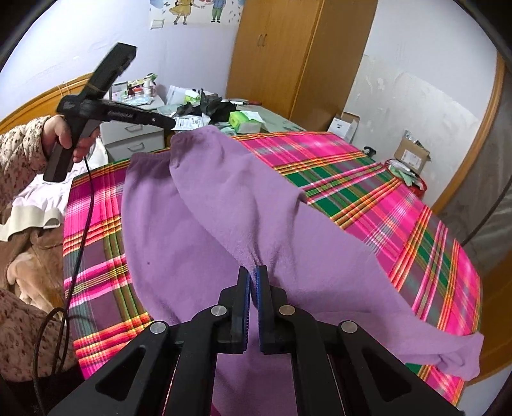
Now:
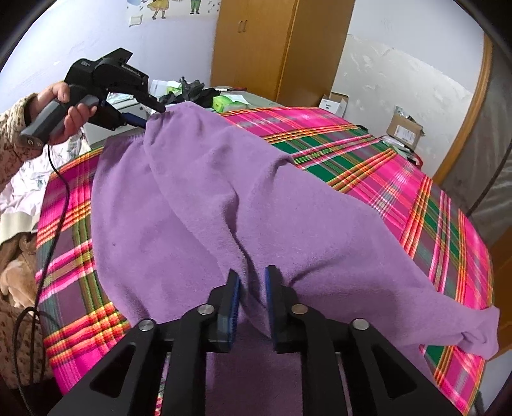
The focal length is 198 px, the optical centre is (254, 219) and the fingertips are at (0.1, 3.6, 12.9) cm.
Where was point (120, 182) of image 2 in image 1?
[149, 202]
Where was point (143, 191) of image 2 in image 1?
[172, 213]
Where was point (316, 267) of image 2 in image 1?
[319, 293]
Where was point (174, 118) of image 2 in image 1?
[197, 143]
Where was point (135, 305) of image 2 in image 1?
[171, 317]
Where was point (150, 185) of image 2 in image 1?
[179, 208]
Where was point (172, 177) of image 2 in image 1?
[201, 203]
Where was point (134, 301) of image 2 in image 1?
[171, 314]
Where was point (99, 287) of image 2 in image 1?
[134, 298]
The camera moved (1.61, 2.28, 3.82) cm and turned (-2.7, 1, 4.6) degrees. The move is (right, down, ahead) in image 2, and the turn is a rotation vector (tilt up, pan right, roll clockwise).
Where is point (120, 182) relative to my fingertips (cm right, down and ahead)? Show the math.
Match in image 1: (149, 202)
Lens distortion: too large to triangulate
Estimated depth: about 19.4 cm
Right of the camera: about -16.1 cm
Down from the camera: about -4.5 cm
Offset = (right, down, depth) - fingertips = (-16.1, -4.5, 19.4) - (0.1, 3.6, 12.9) = (-16.2, -8.1, 6.5) cm
Between the fingers? no
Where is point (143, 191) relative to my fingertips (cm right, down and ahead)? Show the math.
Match in image 1: (172, 213)
Lens distortion: too large to triangulate
Estimated depth: about 19.0 cm
Right of the camera: about -12.2 cm
Down from the camera: about -3.1 cm
Offset = (right, down, depth) - fingertips = (-12.2, -3.1, 19.0) - (0.1, 3.6, 12.9) = (-12.3, -6.7, 6.1) cm
Between the fingers? no
